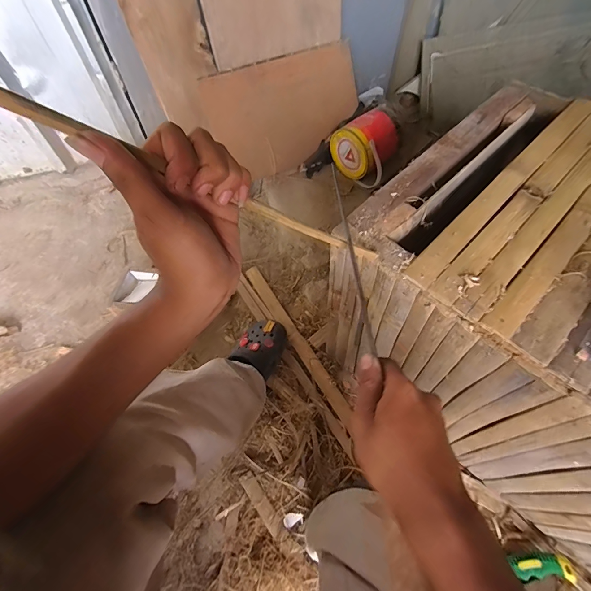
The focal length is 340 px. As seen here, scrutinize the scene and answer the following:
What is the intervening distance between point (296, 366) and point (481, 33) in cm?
117.6

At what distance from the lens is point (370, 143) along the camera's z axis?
95.8 centimetres

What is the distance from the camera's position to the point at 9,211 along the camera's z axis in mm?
1117

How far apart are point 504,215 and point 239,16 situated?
33.53 inches

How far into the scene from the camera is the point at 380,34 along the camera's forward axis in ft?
3.60

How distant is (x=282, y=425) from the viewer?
2.443 ft

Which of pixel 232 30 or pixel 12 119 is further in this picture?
pixel 12 119

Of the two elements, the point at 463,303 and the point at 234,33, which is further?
the point at 234,33

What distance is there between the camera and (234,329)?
2.874ft

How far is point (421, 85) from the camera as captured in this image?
1122 millimetres

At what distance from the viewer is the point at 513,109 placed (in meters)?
0.56

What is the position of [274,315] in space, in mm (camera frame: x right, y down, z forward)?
(-54, 52, 889)

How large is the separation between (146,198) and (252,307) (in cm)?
71.6

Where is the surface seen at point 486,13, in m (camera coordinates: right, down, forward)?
(0.600, -0.886, 1.076)

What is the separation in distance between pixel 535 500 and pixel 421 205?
1.628 ft

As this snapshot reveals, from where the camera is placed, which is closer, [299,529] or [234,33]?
[299,529]

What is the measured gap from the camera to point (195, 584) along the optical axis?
0.63 metres

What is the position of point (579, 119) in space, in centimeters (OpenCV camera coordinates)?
(43.6, -27.0, 52.7)

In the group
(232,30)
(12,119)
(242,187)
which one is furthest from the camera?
(12,119)

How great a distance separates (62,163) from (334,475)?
1256mm

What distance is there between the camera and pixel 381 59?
1.15 meters

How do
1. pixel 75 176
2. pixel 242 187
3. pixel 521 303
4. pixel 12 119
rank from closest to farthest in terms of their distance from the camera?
1. pixel 242 187
2. pixel 521 303
3. pixel 12 119
4. pixel 75 176

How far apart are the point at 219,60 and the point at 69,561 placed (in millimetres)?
1059
